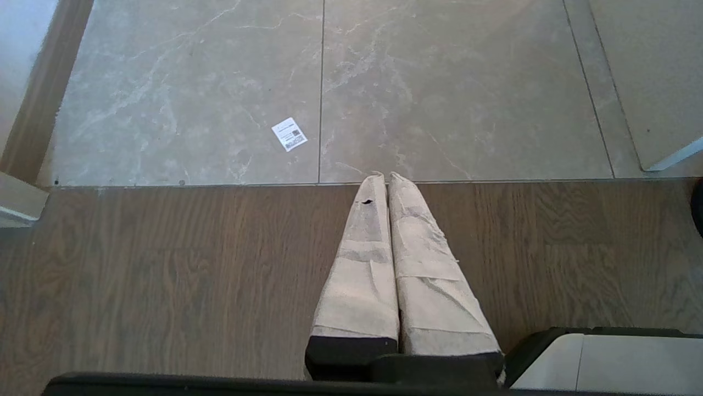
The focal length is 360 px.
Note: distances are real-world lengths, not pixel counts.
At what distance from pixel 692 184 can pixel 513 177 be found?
0.371m

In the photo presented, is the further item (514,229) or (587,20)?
(587,20)

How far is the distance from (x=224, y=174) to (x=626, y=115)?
2.930 ft

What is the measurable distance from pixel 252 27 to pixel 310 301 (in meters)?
0.691

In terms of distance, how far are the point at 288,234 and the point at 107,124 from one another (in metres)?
0.496

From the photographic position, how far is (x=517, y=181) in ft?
2.434

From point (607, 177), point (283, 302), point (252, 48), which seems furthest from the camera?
point (252, 48)

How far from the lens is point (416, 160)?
76.3 centimetres

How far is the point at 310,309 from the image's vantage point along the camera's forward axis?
0.662 metres

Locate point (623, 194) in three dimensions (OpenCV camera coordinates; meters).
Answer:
(0.567, -0.018, 0.728)

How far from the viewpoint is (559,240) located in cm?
69.9

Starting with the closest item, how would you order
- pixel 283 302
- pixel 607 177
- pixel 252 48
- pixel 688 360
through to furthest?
pixel 688 360 < pixel 283 302 < pixel 607 177 < pixel 252 48

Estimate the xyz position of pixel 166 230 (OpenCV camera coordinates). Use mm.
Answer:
(-368, 54, 715)

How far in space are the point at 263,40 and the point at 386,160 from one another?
44.4cm

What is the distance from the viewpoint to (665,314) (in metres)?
0.649

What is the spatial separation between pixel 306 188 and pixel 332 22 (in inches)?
18.03

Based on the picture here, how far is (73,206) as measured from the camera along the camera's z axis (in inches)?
28.93

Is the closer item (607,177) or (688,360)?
(688,360)

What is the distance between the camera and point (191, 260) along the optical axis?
69.3cm

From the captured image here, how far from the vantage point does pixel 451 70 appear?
2.765 ft

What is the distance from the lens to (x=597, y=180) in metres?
0.740

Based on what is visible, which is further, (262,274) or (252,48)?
(252,48)

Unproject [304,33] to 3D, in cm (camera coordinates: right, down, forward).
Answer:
(-11.2, -42.5, 89.0)
